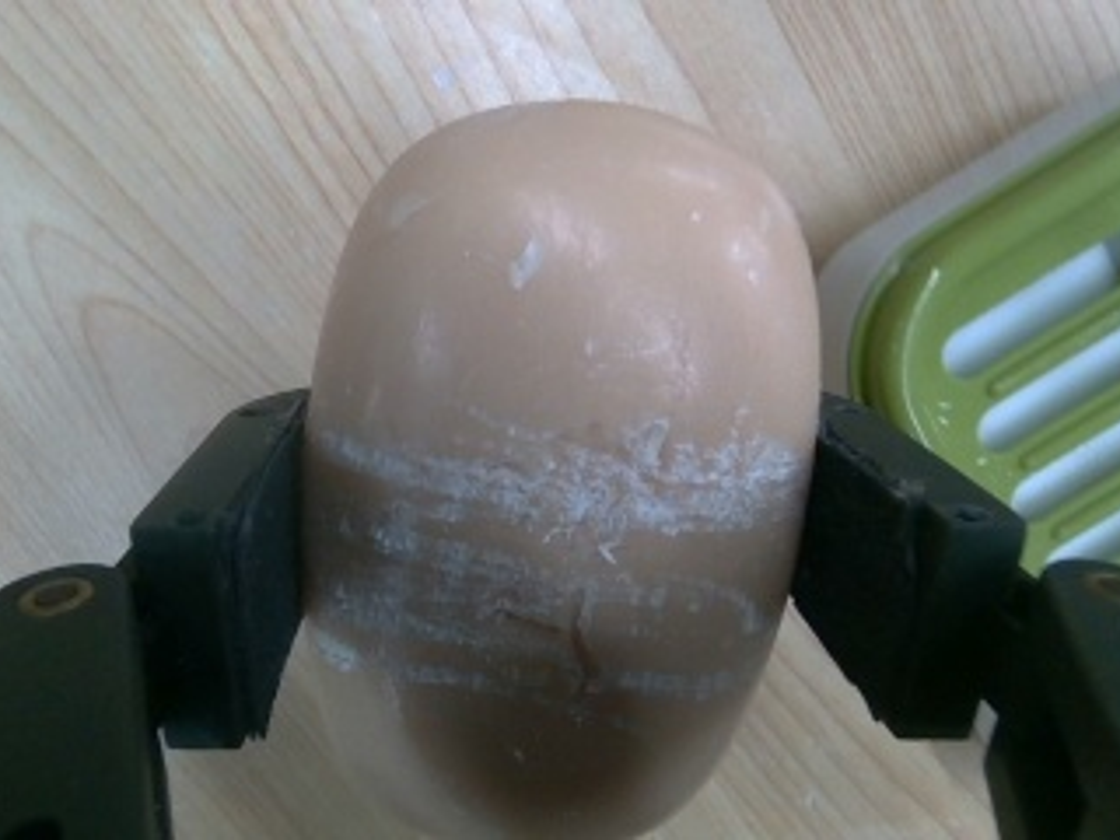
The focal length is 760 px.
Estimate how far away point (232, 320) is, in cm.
13.8
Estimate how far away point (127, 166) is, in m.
0.131
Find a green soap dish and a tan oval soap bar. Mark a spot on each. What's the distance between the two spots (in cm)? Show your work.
Green soap dish: pixel (1055, 330), depth ≈ 14.2 cm
Tan oval soap bar: pixel (565, 435), depth ≈ 7.4 cm
Gap across the image ≈ 10.0 cm
Depth gap = 14.2 - 7.4 = 6.8 cm
Total distance = √(gap across the image² + depth gap²) = √(10.0² + 6.8²) = 12.1 cm
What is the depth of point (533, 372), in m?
0.073
